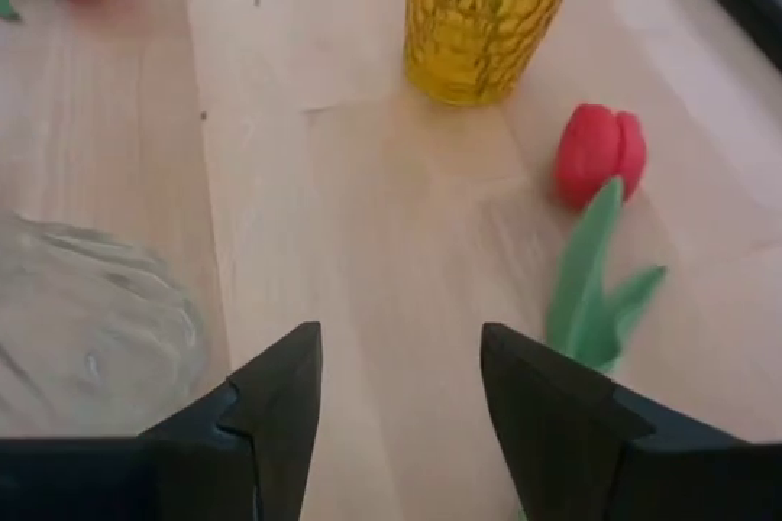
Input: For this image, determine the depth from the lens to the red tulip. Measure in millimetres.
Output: I'd estimate 180 millimeters.
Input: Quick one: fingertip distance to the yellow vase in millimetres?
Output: roughly 144 millimeters
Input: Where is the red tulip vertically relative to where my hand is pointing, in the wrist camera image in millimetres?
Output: Target offset 34 millimeters up.
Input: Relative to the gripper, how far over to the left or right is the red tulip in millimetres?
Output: Just about 84 millimeters to the right.
